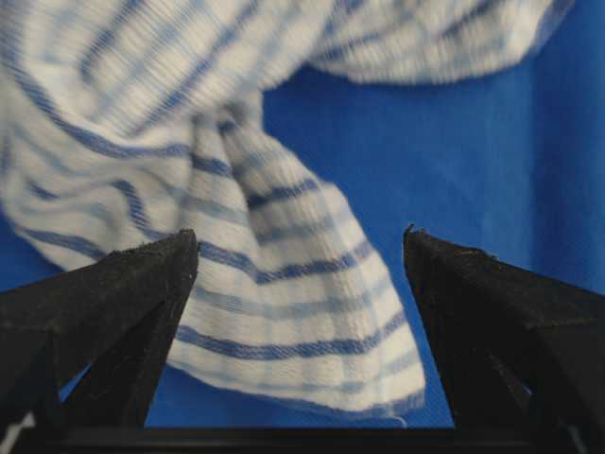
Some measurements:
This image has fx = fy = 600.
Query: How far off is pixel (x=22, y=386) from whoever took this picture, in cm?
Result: 8.9 centimeters.
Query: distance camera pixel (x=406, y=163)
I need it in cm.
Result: 21.3 centimeters.
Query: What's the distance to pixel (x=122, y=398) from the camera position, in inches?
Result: 5.0 inches.
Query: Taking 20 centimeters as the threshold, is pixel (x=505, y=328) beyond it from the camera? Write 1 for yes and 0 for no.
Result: 0
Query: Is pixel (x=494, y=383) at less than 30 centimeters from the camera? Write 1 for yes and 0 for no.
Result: 1
